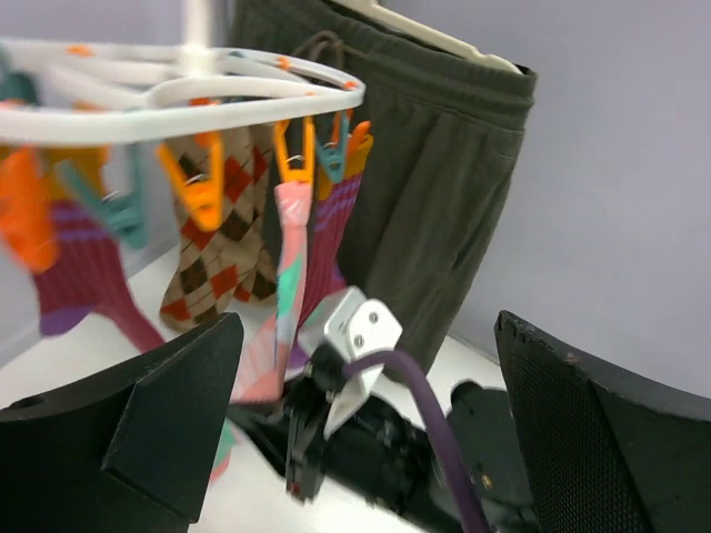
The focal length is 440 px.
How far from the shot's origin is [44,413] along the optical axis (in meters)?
0.065

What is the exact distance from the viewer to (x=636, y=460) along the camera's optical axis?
70 millimetres

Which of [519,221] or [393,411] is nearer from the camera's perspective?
[393,411]

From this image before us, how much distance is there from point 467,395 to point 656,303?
0.504 meters

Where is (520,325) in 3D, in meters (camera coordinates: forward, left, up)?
(0.126, -0.047, -0.017)

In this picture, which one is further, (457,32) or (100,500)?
(457,32)

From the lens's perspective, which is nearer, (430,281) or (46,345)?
(430,281)

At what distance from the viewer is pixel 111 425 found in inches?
3.01

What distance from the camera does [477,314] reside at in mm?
774

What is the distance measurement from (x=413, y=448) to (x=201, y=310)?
1.531ft

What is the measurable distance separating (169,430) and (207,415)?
2.2cm

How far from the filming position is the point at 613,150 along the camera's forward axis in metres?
0.510

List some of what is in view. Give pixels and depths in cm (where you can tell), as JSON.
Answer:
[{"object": "argyle sock", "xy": [222, 239], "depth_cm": 60.5}, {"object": "pink-and-white sock", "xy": [291, 278]}, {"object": "maroon sock", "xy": [83, 278]}]

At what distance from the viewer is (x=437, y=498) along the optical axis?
0.238 m

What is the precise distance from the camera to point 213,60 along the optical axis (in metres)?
0.265

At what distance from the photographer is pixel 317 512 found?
548mm

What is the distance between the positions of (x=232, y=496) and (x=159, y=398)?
21.05 inches

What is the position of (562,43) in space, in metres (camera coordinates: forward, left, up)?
(0.478, -0.224, 0.249)
